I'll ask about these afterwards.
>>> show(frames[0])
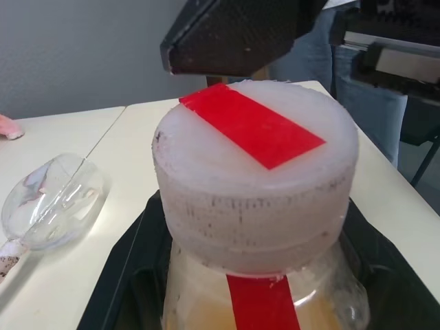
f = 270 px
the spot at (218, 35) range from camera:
6.6 cm
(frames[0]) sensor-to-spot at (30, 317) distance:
21.6 cm
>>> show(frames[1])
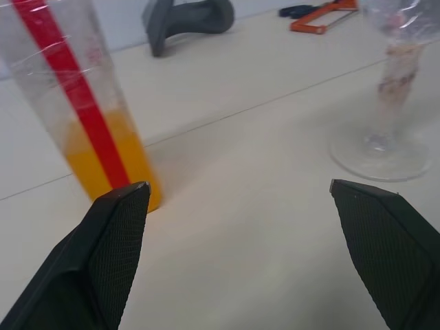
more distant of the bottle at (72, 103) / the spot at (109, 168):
the spot at (109, 168)
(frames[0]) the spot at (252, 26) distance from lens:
7.3 cm
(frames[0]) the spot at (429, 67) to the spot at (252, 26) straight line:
6.3 cm
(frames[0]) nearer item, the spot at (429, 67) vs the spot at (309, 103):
the spot at (309, 103)
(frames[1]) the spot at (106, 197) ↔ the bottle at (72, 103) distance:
9.0 cm
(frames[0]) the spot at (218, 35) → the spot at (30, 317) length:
26.1 cm
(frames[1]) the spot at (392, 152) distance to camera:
20.6 cm
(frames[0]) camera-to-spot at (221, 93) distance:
7.0 cm
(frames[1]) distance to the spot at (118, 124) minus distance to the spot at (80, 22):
3.4 cm
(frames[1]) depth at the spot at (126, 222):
7.9 cm
